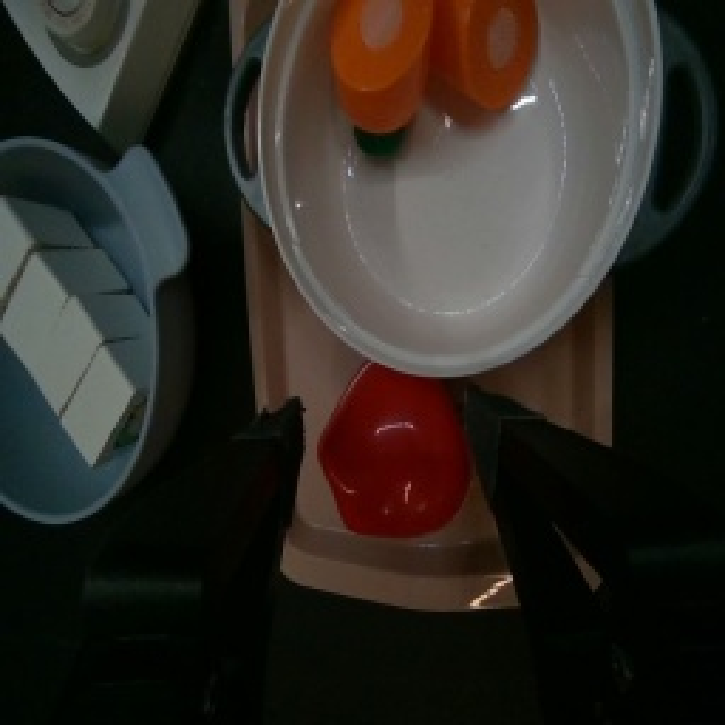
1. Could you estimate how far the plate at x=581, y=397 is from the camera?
Looks like 184 mm.
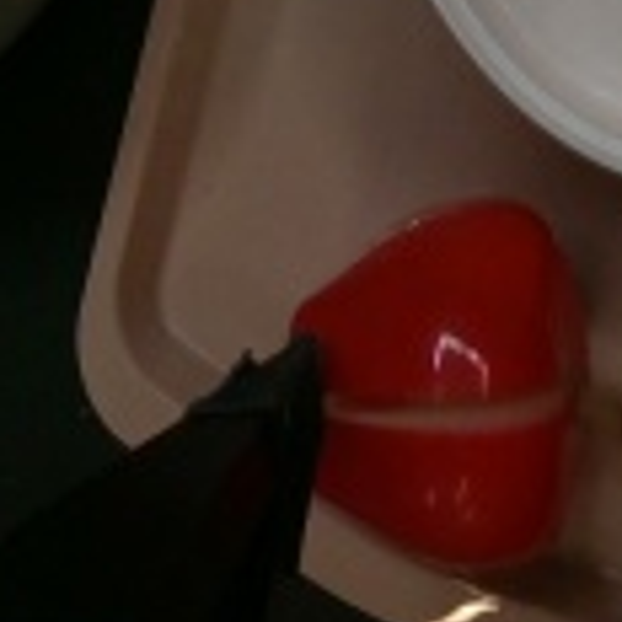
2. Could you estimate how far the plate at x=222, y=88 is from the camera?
Looks like 197 mm.
